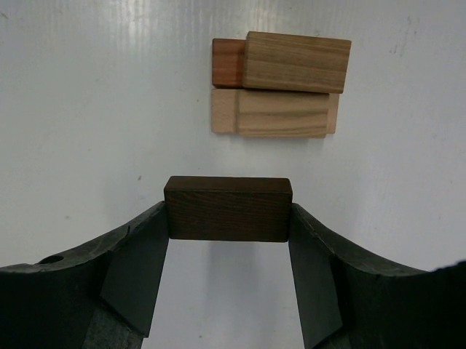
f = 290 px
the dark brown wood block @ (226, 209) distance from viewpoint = 13.4 cm.
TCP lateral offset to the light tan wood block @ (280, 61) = Right by 2.8 cm.
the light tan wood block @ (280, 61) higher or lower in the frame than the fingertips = Higher.
